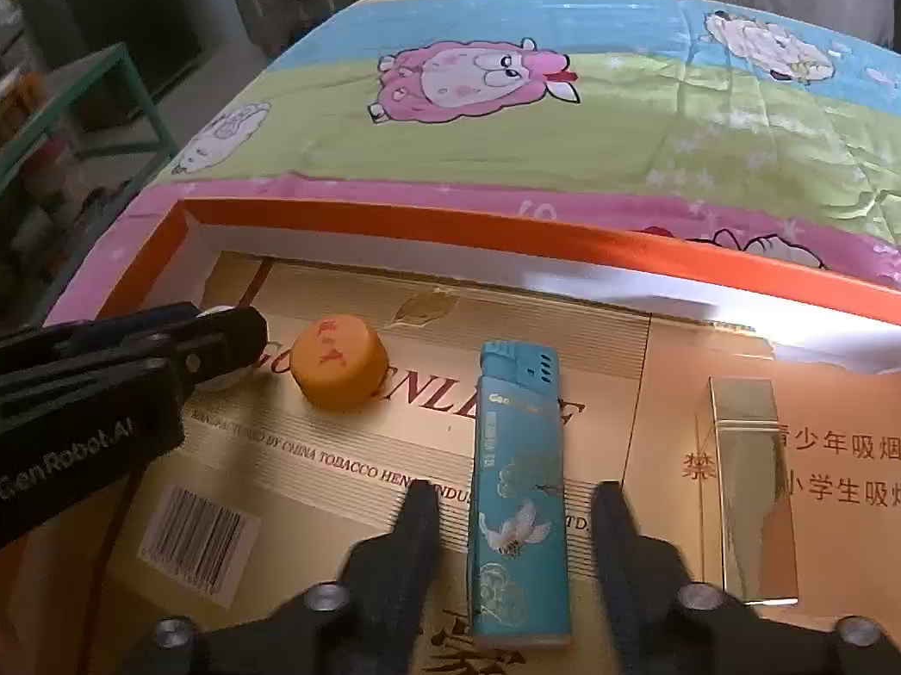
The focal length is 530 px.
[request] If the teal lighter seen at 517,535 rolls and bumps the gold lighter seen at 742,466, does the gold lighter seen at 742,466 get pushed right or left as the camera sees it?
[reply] Right.
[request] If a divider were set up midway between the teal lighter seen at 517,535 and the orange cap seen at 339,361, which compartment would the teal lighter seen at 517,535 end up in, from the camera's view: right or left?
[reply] Right.
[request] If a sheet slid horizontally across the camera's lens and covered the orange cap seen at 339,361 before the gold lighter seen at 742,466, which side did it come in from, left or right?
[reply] Left.
